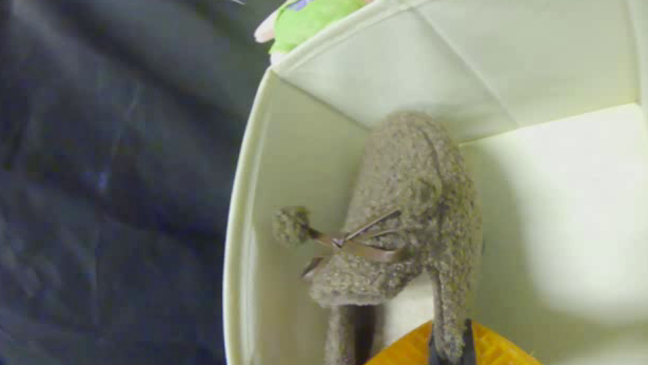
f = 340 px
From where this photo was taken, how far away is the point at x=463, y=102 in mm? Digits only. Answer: 205
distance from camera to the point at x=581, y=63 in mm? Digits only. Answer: 138
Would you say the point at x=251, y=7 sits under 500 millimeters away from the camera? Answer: no
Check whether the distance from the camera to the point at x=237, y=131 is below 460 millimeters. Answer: no
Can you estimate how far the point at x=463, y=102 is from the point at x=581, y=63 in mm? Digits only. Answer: 82
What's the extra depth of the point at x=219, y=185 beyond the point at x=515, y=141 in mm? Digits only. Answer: 656
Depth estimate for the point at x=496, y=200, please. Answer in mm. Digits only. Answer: 215
